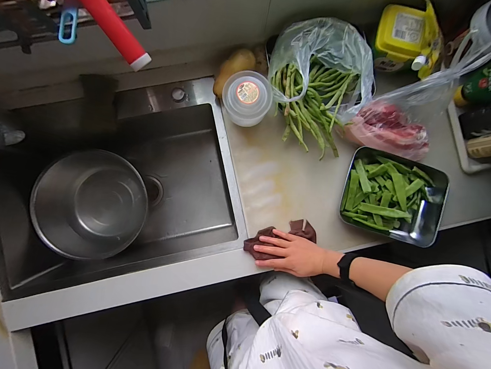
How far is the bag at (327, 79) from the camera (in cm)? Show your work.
Edge pixels: (320, 17), (320, 159)
Actual span ≈ 32.1 cm
Span in pixels = 159 - 17 = 142 px
Focal length ≈ 220 px
Depth = focal length · actual span / span in pixels = 220 · 32.1 / 142 = 49.7 cm
